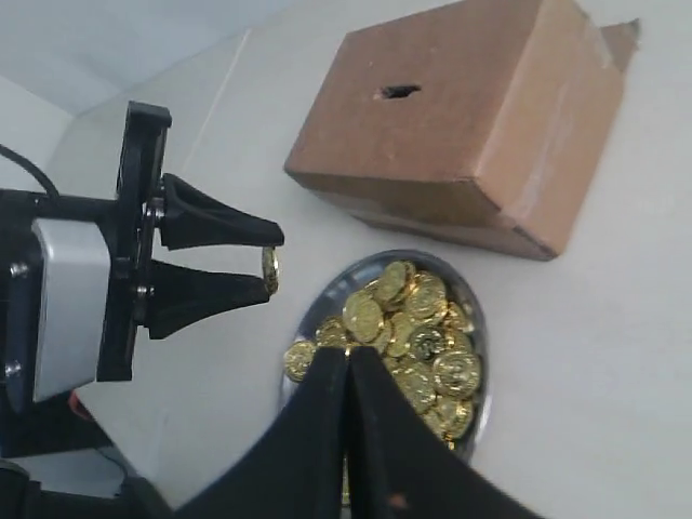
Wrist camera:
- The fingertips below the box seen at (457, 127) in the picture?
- Yes.
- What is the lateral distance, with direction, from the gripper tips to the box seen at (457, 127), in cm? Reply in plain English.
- Taken left-right from the claw, the box seen at (457, 127) is located 6.6 centimeters to the right.
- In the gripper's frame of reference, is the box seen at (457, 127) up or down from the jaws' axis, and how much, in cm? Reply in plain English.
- For the arm to point straight at the box seen at (457, 127), its up/down shift in gripper coordinates is 2.6 centimeters up.
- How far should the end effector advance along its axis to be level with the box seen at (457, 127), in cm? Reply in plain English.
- Projected onto the approach axis, the distance from the fingertips to the box seen at (457, 127) comes to 19.8 centimeters.
